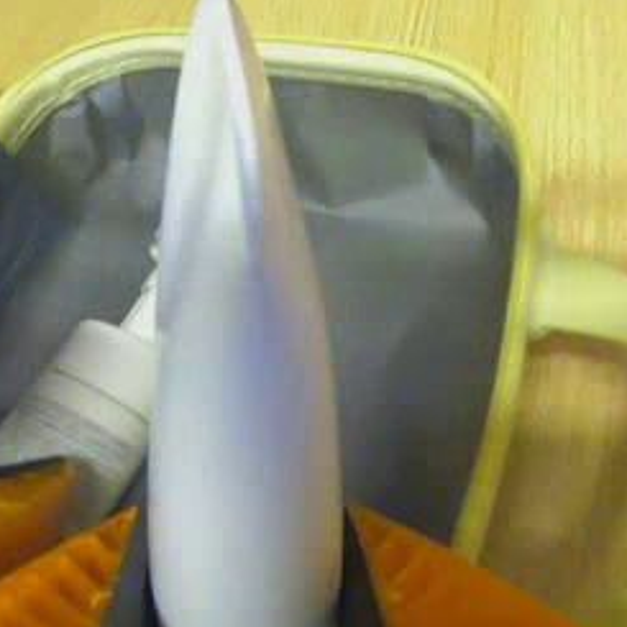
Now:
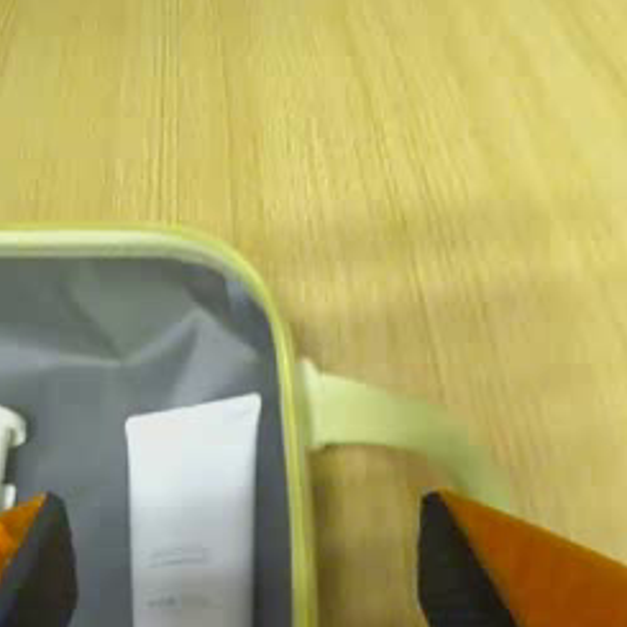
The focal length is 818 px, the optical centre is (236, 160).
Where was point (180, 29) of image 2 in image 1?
out of view
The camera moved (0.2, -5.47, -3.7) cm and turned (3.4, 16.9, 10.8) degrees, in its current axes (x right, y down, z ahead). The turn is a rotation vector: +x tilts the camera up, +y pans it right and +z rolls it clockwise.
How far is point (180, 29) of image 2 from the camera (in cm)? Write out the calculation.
Match in image 1: out of view, so can't triangulate
Depth ~ 50.4 cm
